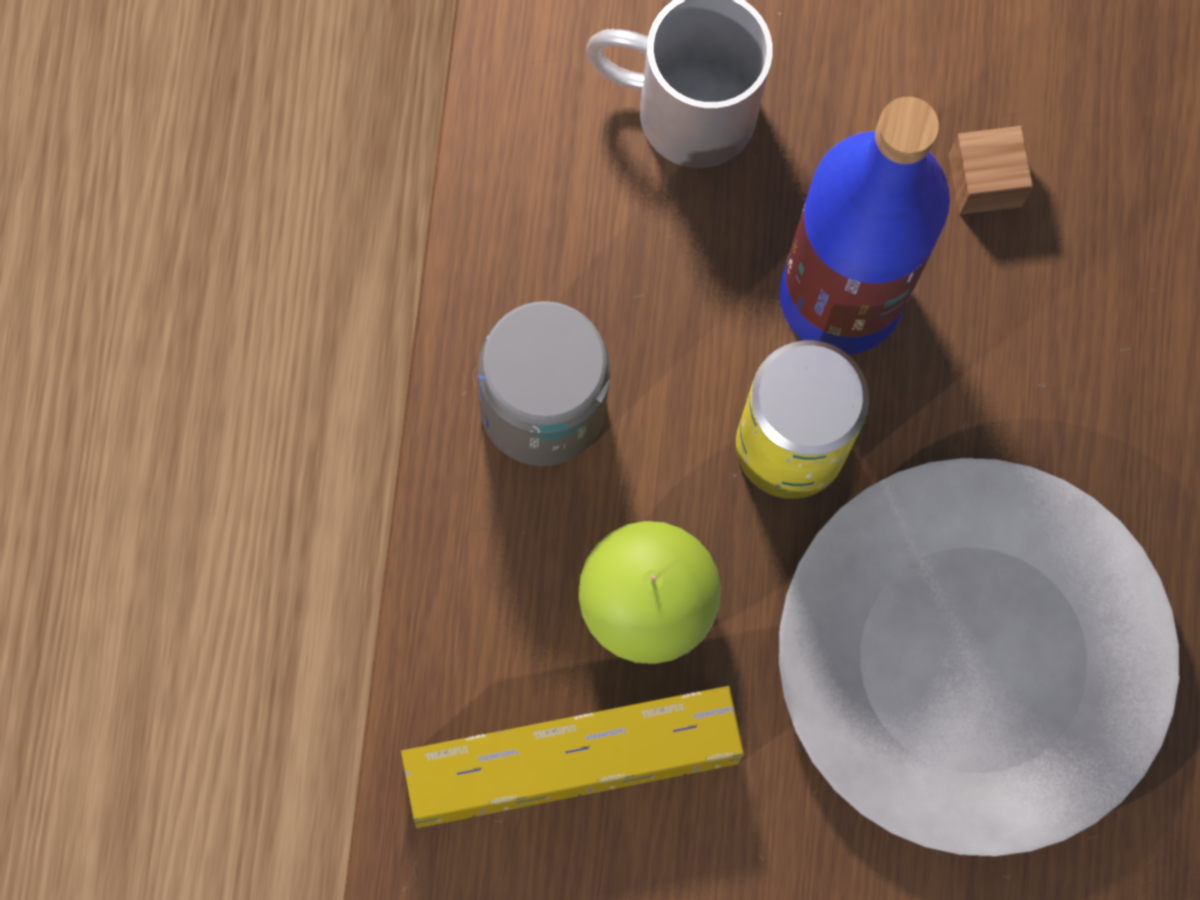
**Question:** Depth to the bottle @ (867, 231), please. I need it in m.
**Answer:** 1.5

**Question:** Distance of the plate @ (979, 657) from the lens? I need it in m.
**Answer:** 1.7

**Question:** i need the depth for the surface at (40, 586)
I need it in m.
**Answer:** 2.5

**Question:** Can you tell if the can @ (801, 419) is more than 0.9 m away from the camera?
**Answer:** yes

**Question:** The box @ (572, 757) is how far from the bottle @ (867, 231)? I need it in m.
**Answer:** 0.3

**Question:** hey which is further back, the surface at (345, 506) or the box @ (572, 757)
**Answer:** surface at (345, 506)

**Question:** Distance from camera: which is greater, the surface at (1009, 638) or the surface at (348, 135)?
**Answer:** surface at (348, 135)

